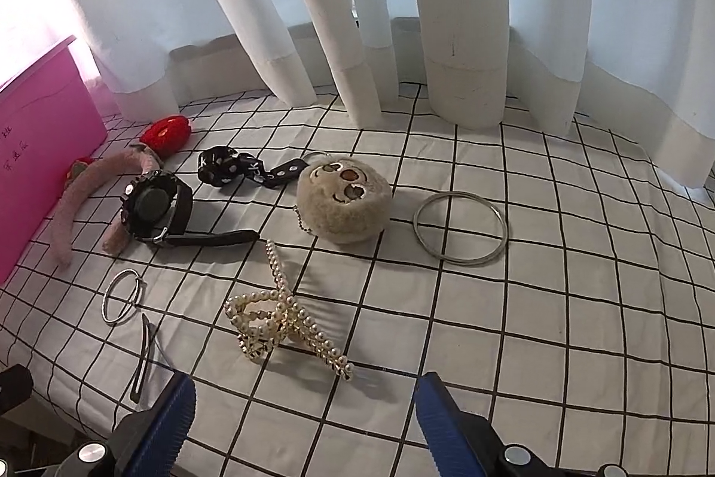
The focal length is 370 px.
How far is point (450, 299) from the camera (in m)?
0.225
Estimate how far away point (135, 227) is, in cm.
29.9
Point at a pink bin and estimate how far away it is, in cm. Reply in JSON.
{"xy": [9, 153], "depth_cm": 31.9}
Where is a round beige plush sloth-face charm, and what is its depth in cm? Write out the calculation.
Location: (341, 196)
Edges: (297, 200), (391, 200)
Size in pixels = 391 - 297 = 94 px
True size: about 6.5 cm
Distance = focal length * true size / size in pixels = 370 * 6.5 / 94 = 25.6 cm
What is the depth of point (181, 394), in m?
0.104
